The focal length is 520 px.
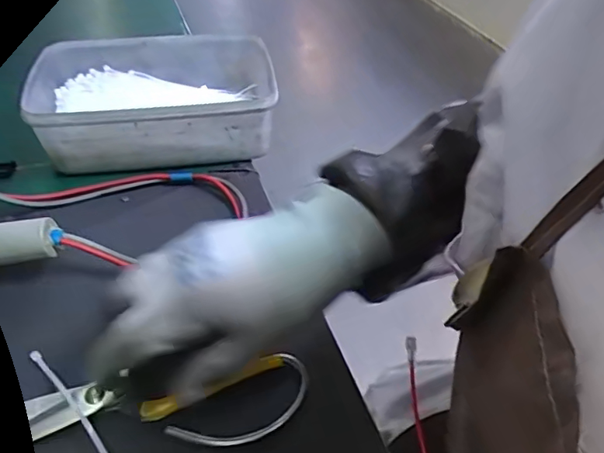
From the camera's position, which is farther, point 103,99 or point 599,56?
point 103,99

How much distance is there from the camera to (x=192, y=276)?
0.261m

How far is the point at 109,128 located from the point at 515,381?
391mm

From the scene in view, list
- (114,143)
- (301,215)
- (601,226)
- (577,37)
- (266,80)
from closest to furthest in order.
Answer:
(601,226) → (577,37) → (301,215) → (114,143) → (266,80)

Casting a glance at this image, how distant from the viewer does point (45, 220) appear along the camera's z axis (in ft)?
1.240

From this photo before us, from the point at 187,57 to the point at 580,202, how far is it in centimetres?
48.0

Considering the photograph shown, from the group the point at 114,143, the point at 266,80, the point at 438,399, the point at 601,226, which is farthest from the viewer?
the point at 266,80

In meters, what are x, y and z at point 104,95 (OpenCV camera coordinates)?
(-0.209, -0.138, 0.554)

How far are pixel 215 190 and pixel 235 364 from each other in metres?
0.222

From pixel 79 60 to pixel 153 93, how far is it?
0.262 ft

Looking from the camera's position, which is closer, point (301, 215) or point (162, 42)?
point (301, 215)

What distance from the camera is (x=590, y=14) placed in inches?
7.31

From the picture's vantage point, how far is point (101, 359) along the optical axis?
0.271 m

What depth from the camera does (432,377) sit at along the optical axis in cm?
39.8

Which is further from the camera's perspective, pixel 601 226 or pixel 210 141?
pixel 210 141

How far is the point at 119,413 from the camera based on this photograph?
1.017ft

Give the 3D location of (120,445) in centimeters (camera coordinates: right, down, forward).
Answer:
(-10.0, 12.1, 29.0)

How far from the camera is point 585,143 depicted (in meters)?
0.178

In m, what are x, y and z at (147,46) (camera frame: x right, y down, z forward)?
(-0.161, -0.188, 0.548)

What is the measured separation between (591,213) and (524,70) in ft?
0.234

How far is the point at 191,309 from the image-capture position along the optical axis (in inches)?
10.09

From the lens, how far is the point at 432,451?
1.089 ft
